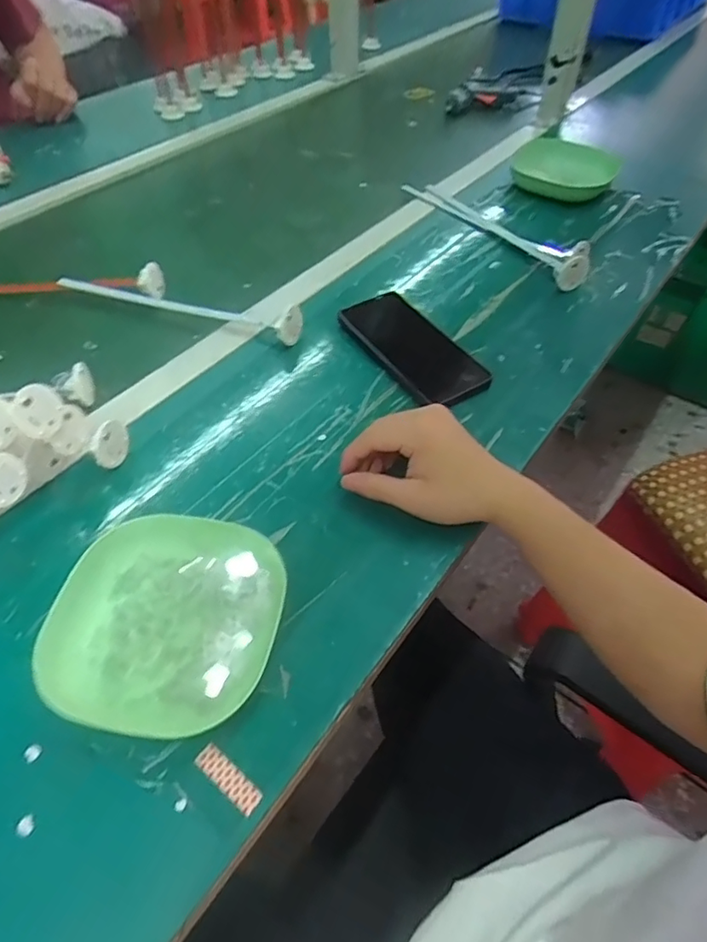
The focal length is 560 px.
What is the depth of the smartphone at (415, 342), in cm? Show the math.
Edges: (366, 300), (467, 399)
Real size across the view ≈ 14.0 cm
Size in the image = sqrt((467 - 366)^2 + (399 - 300)^2) = 141 px
Depth = focal length * real size / size in the image = 560 * 14.0 / 141 = 55.6 cm
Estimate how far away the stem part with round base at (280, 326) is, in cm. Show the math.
Edges: (63, 277), (299, 338)
Real size across the view ≈ 25.8 cm
Size in the image = sqrt((299 - 63)^2 + (338 - 277)^2) = 244 px
Depth = focal length * real size / size in the image = 560 * 25.8 / 244 = 59.2 cm
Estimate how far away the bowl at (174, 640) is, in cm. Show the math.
Edges: (41, 627), (278, 627)
Real size across the view ≈ 15.5 cm
Size in the image = 278 - 41 = 237 px
Depth = focal length * real size / size in the image = 560 * 15.5 / 237 = 36.6 cm
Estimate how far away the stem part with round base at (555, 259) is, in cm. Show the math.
Edges: (401, 188), (590, 254)
Real size across the view ≈ 24.9 cm
Size in the image = sqrt((590 - 401)^2 + (254 - 188)^2) = 200 px
Depth = focal length * real size / size in the image = 560 * 24.9 / 200 = 69.7 cm
